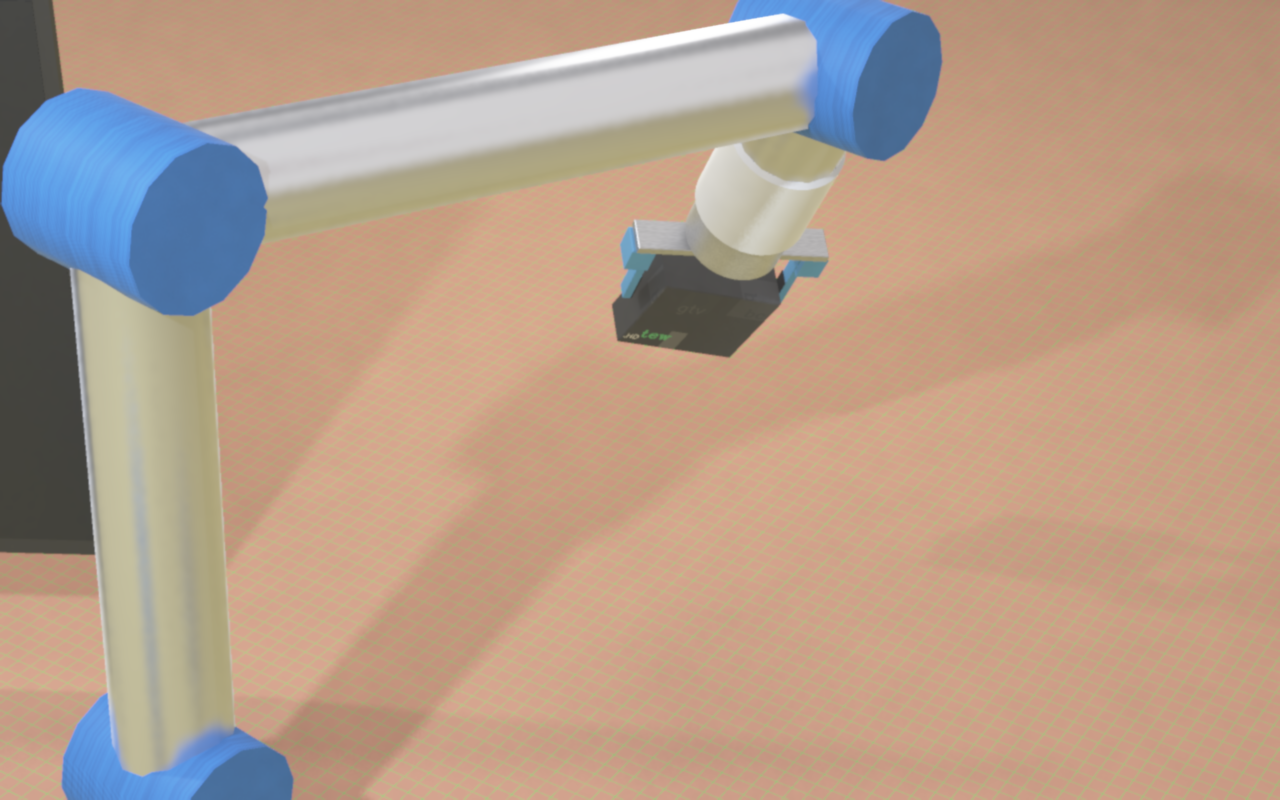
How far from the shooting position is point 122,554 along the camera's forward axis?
128.2cm

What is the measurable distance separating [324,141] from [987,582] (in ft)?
2.225

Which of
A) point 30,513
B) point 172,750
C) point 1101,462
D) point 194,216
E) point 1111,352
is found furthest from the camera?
point 1111,352

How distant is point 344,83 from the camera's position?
2412 millimetres

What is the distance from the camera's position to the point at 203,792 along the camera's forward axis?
1339 millimetres

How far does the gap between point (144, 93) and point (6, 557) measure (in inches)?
29.91

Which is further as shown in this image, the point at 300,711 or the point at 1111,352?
the point at 1111,352

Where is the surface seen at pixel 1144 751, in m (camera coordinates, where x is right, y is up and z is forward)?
(0.316, -0.220, 1.574)

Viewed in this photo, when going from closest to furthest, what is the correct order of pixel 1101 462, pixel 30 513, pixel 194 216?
pixel 194 216 < pixel 30 513 < pixel 1101 462

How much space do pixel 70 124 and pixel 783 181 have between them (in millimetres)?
448

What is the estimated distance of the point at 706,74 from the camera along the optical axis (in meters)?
1.350

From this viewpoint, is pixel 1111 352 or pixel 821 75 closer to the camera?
pixel 821 75

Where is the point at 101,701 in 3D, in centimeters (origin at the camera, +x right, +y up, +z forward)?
(-29.7, -16.6, 138.8)

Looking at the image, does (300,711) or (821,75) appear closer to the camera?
(821,75)

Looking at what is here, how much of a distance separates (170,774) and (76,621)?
1.199 ft

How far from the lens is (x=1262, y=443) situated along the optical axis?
187.8cm

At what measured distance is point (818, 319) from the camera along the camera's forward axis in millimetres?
2032

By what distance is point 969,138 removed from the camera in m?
2.316

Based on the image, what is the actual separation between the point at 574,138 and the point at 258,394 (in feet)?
2.251

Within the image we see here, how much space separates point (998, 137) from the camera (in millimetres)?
2318

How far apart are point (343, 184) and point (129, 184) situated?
119 millimetres

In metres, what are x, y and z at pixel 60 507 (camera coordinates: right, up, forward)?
(-0.355, -0.066, 1.543)

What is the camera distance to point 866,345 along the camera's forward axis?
1.997 meters
